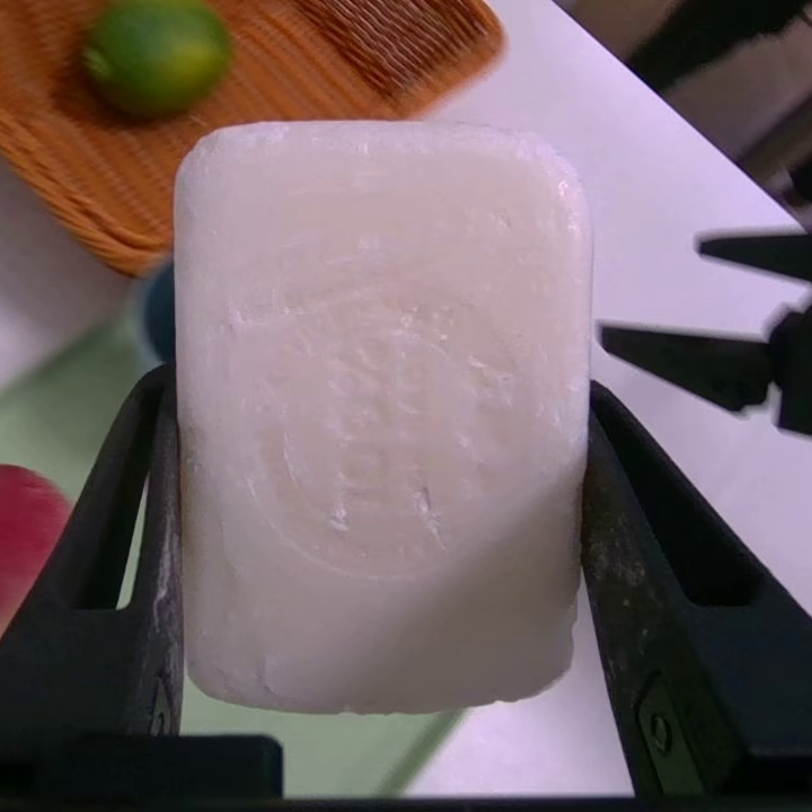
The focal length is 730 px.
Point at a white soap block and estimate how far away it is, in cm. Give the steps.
Pixel: (382, 240)
Edge pixels: (382, 123), (382, 712)
Apparent size = 712 − 123 = 589 px
Physical size ≈ 8.8 cm
Depth = focal length × physical size / apparent size = 730 × 8.8 / 589 = 10.9 cm
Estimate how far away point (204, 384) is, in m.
0.108
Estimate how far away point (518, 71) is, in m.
0.565
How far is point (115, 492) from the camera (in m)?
0.100
